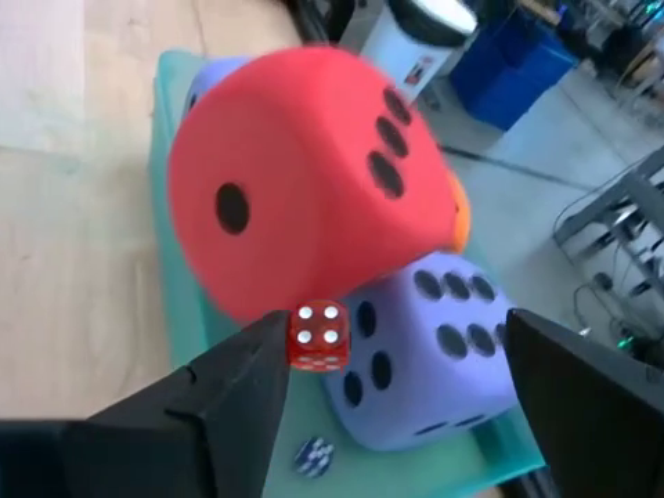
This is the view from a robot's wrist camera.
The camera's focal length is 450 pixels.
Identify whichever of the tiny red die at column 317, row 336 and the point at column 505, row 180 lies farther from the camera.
The point at column 505, row 180
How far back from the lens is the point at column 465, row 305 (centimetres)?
21.4 cm
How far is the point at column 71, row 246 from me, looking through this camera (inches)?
9.1 in
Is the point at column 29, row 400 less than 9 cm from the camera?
No
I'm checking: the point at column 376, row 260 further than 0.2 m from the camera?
No
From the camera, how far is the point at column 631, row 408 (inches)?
2.4 in
